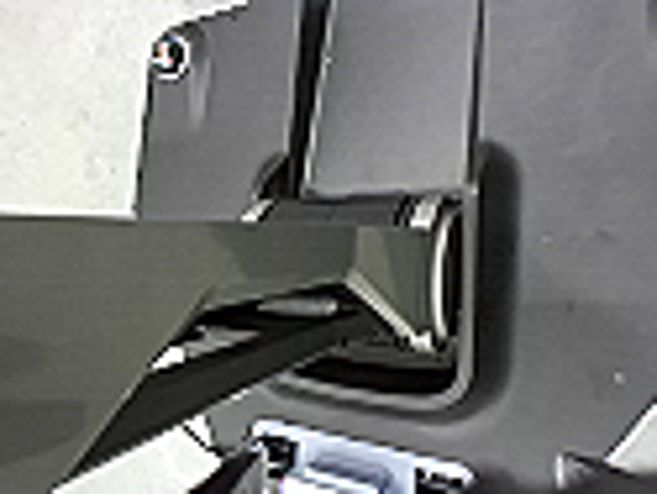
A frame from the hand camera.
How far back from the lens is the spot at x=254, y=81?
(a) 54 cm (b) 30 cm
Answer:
a
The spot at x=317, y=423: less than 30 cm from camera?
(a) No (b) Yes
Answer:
a
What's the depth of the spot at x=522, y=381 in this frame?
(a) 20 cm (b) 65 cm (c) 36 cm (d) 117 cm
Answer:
c
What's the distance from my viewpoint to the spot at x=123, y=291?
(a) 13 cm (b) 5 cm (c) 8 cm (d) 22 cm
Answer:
a
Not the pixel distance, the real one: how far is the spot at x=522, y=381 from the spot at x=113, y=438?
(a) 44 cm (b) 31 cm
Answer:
b
